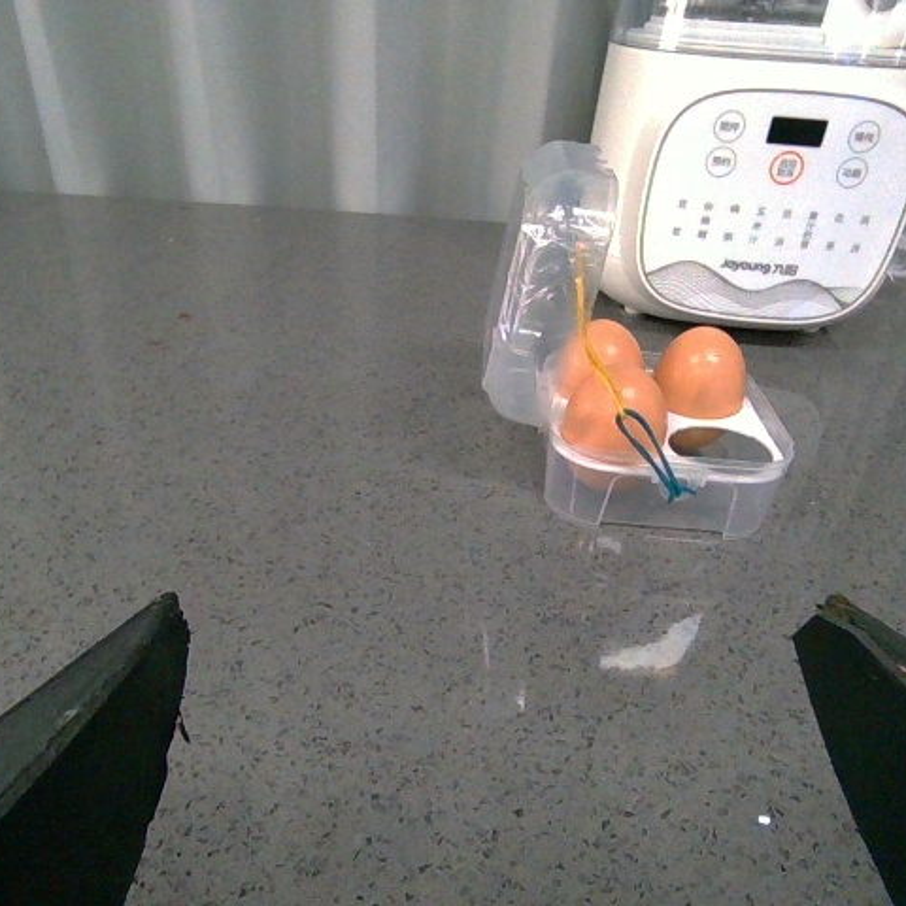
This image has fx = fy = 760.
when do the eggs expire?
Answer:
Can't tell from the photo, since no expiry date is visible on them.
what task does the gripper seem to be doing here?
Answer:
It looks like it's handling eggs with a small clear egg carton, though a single frame doesn't show if it's loading or unloading.
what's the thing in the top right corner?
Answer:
It's a white Joyoung countertop kitchen appliance with a control panel and a clear top.
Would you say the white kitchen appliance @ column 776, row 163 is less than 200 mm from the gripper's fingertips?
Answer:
no
